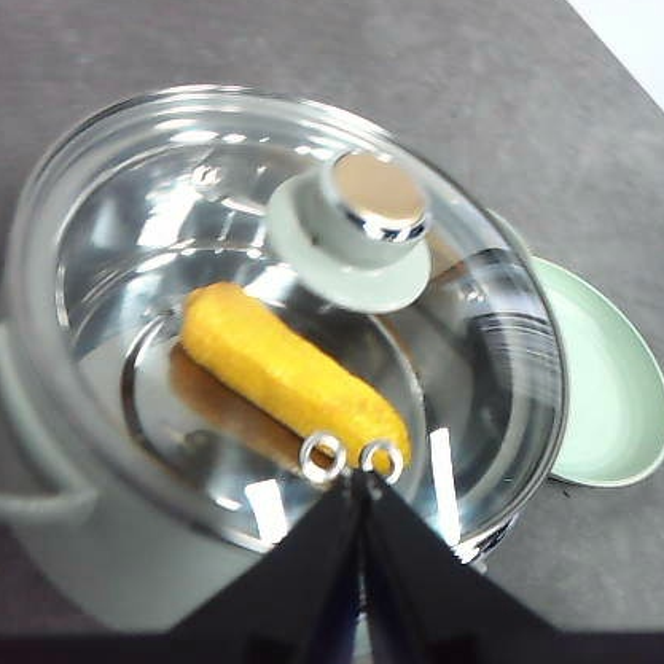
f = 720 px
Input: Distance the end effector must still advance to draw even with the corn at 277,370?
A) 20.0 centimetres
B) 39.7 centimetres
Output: A
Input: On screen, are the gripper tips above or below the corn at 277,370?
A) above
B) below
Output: B
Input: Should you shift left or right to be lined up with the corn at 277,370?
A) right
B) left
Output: B
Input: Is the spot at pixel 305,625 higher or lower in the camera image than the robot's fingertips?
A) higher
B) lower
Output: B
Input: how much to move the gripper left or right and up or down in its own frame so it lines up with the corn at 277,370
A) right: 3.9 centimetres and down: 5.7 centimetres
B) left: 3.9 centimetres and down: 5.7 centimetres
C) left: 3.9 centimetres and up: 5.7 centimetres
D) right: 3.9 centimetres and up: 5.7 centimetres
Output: B
